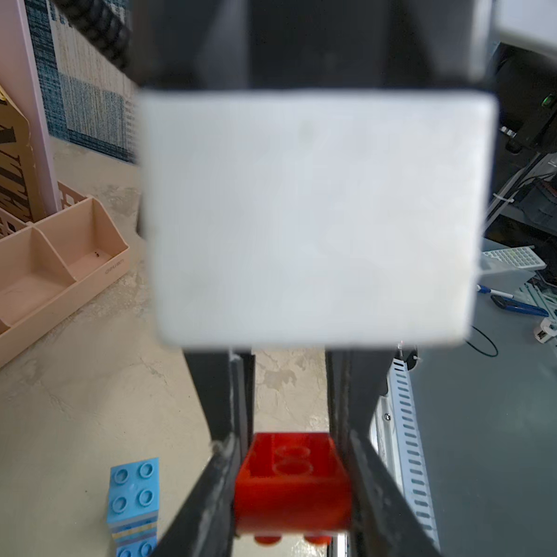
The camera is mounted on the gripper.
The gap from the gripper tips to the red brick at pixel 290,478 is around 11 millimetres.
